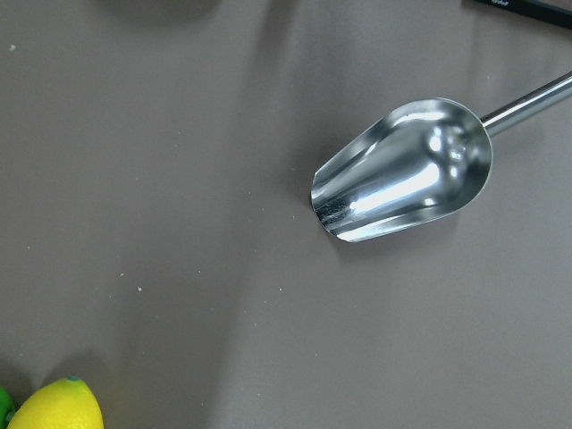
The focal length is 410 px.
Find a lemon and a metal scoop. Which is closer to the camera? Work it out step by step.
Lemon: pixel (64, 404), depth ≈ 29.7 cm
Metal scoop: pixel (416, 167), depth ≈ 35.2 cm
Compare the depths: 29.7 < 35.2
Closer: lemon
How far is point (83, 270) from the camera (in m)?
0.35
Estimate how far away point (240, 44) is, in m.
0.38
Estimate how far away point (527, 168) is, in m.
0.38
